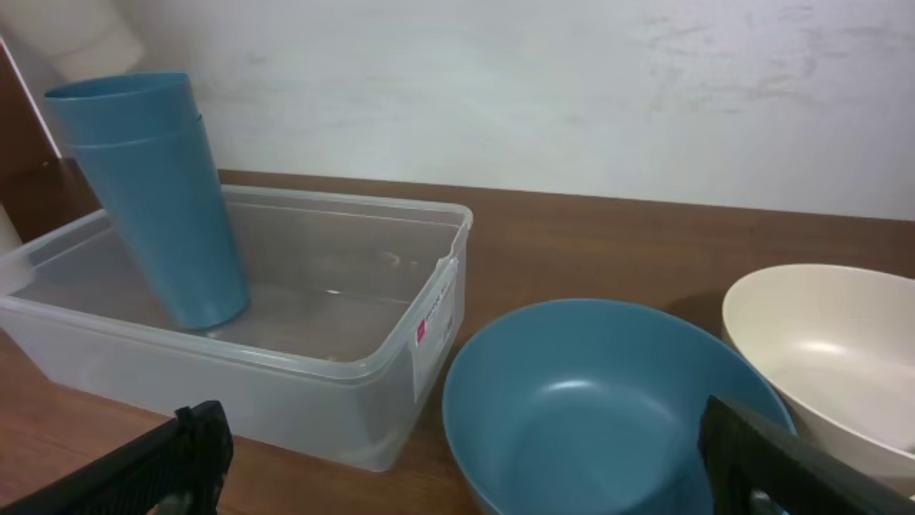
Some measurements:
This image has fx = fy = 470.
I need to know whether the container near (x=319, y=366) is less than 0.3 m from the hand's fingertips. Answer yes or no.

Yes

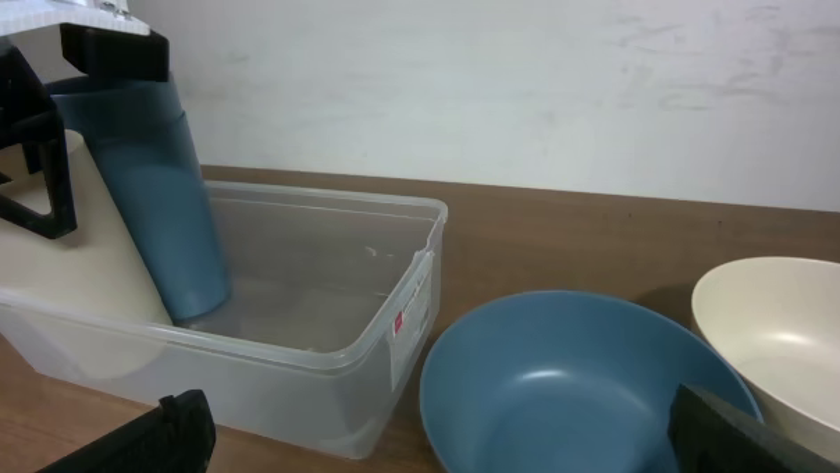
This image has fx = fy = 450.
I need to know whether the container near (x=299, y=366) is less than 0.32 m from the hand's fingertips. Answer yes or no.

Yes

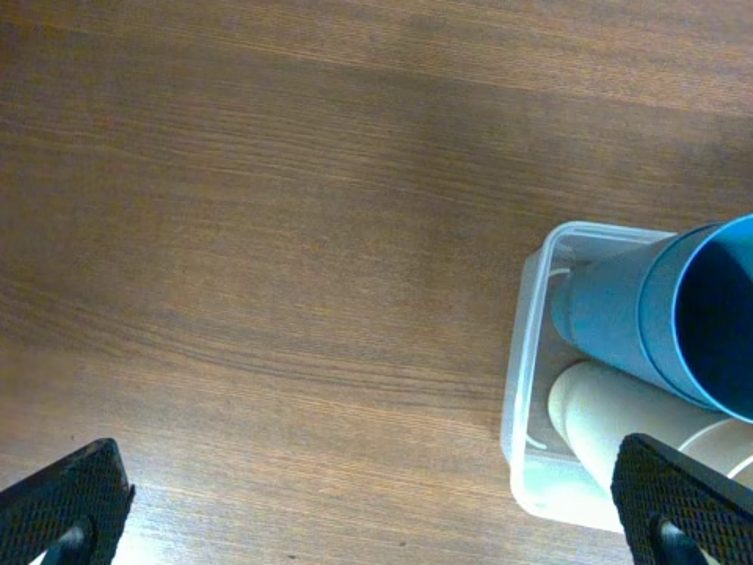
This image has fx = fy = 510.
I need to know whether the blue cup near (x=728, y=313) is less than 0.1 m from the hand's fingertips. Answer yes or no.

No

